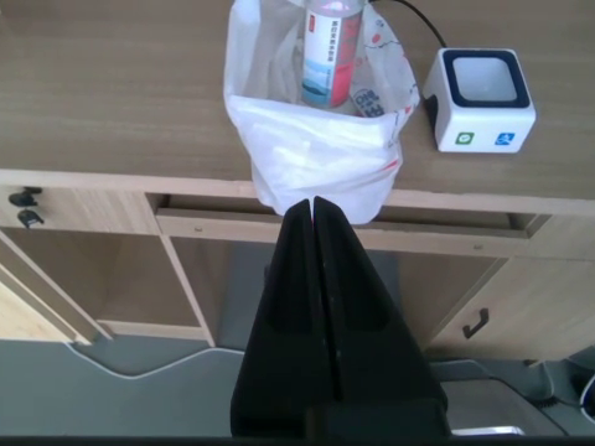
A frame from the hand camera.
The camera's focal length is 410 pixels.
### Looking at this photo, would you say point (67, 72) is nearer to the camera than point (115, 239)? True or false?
True.

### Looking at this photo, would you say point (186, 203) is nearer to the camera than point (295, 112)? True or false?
False.

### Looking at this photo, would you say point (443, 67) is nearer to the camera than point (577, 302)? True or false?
True.

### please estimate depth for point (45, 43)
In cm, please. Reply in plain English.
Estimated at 59 cm.

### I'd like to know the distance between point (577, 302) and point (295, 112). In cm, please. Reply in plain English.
They're about 63 cm apart.

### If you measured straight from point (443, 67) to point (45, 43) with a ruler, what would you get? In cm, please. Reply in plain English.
Best guess: 56 cm.

